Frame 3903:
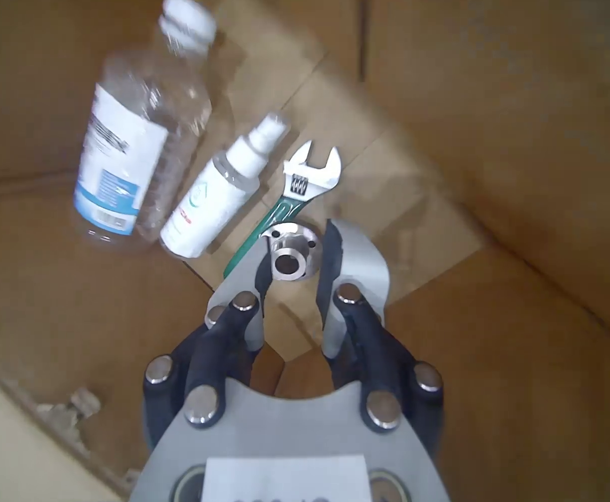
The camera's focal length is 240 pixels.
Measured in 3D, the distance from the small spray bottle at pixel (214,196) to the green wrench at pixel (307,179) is 2.7 inches.
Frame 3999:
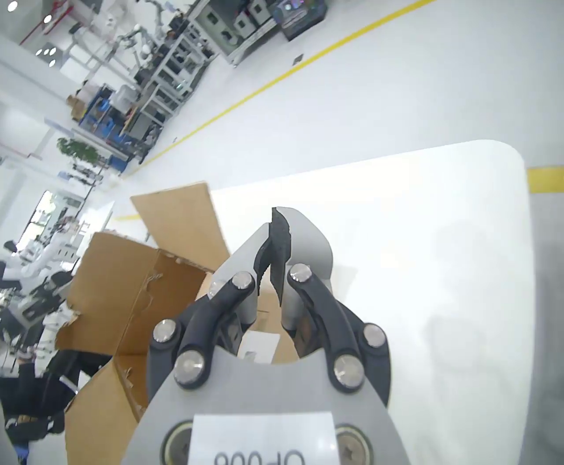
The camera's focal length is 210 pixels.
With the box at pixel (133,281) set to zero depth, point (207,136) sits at 92.2 inches.
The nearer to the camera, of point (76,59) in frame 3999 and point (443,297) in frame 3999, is point (443,297) in frame 3999.
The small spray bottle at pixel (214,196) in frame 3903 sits 6.6 inches from the camera.
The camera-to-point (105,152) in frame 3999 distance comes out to 194.8 inches.
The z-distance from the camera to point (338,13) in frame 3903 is 3.1 inches.
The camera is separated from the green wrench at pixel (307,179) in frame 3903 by 6.9 inches.
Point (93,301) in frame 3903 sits 6.5 inches from the camera.
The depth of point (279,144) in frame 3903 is 7.0 inches.
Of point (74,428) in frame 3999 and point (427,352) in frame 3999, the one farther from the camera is point (74,428) in frame 3999.
